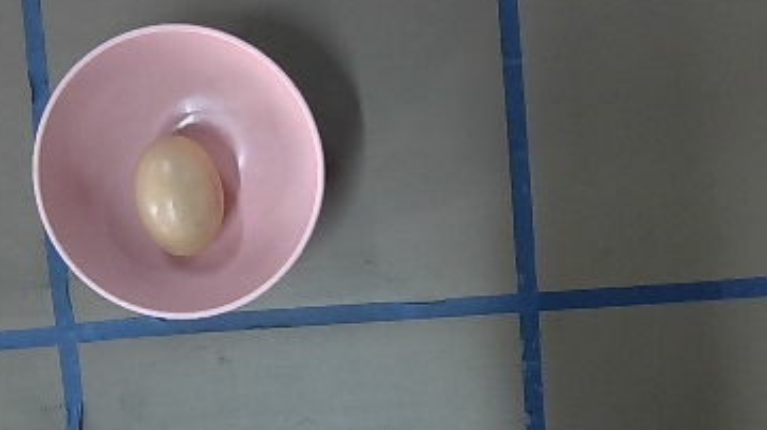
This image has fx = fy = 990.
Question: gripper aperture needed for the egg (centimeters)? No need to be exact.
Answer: 4 cm

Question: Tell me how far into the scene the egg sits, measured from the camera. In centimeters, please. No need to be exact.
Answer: 47 cm

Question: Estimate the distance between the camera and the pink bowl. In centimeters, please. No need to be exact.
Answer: 49 cm

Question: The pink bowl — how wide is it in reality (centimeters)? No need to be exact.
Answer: 13 cm

